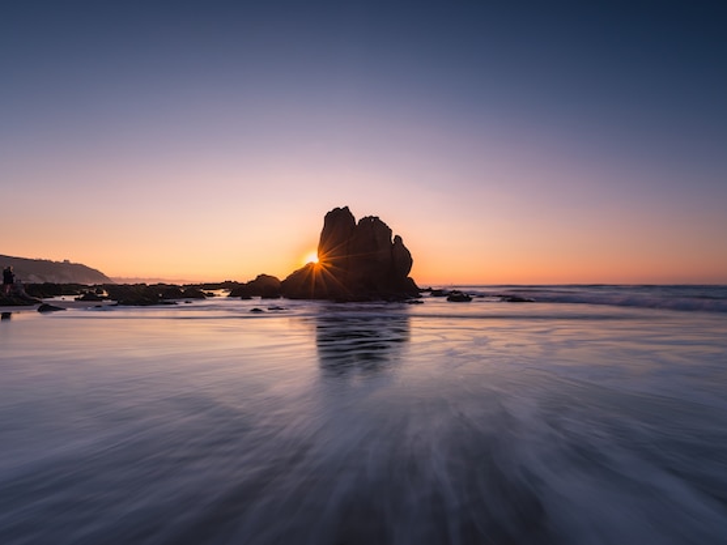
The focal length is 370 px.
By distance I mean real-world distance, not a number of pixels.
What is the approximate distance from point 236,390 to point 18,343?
9.74 metres

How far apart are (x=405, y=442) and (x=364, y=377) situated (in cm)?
353

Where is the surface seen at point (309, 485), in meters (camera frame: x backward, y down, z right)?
(-3.39, 1.95, -0.49)

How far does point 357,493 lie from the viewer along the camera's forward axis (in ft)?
10.6

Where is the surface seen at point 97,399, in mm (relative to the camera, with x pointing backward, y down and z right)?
(-6209, 2065, -4302)

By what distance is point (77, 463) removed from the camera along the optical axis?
3.93m

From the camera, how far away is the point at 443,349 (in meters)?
11.6

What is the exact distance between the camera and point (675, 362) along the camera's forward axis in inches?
352

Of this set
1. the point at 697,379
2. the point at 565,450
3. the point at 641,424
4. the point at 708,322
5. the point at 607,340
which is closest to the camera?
the point at 565,450

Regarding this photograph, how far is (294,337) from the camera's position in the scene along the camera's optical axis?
14.5 metres

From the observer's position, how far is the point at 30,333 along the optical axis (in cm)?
1407

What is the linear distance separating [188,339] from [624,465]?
530 inches

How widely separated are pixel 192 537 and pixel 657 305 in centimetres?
4086

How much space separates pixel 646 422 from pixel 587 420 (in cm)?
75

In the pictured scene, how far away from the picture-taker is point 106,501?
318 centimetres

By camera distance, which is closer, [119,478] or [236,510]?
[236,510]

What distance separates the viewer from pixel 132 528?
277 cm

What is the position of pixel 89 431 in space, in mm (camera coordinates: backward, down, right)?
(-4793, 2002, -3416)

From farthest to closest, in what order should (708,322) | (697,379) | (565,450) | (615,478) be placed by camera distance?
(708,322)
(697,379)
(565,450)
(615,478)

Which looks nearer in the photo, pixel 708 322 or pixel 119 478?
pixel 119 478

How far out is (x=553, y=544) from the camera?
252 cm

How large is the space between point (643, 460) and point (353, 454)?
3129 mm

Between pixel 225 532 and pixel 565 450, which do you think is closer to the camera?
pixel 225 532
